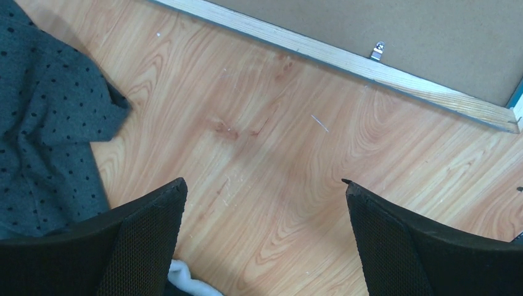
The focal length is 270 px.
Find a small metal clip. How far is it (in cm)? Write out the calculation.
Location: (376, 53)
Edge pixels: (374, 60), (381, 41)
Size in pixels = sqrt((381 - 374)^2 + (60 - 41)^2) = 20 px
Actual size: about 1.8 cm
Depth = focal length * actual size / size in pixels = 270 * 1.8 / 20 = 24.3 cm
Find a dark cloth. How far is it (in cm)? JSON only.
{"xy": [64, 111], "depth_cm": 29.1}
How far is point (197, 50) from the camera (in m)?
0.26
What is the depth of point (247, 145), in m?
0.28
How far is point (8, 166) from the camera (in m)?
0.27
